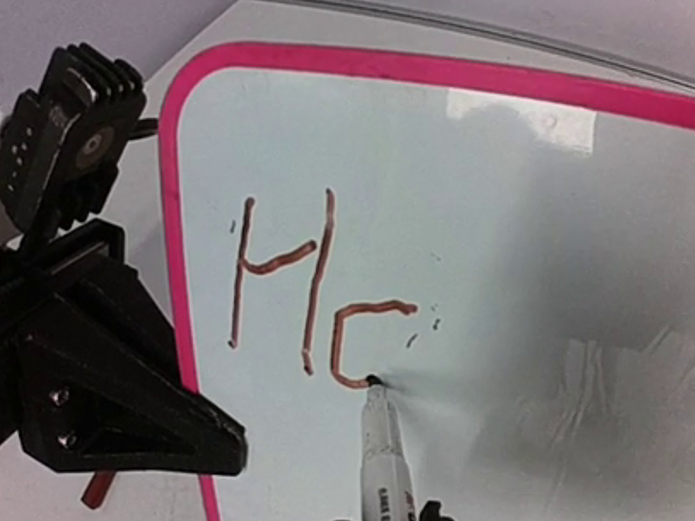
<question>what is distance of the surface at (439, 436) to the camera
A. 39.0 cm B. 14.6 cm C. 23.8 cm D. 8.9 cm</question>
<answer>B</answer>
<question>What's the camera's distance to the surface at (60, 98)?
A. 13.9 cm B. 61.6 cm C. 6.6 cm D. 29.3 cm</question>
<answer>A</answer>
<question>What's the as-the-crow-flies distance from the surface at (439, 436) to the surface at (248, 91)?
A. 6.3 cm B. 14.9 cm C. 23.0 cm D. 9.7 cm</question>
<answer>D</answer>
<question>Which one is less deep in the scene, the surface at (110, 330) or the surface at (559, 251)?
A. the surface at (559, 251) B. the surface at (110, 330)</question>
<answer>A</answer>
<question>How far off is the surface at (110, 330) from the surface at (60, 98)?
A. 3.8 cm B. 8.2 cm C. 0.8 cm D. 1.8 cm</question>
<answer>B</answer>
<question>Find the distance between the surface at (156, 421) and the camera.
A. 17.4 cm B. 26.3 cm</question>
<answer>A</answer>
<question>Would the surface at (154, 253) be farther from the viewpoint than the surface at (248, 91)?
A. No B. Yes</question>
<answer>B</answer>
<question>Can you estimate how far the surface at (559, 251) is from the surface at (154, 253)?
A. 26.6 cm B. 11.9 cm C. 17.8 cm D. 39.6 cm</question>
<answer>D</answer>
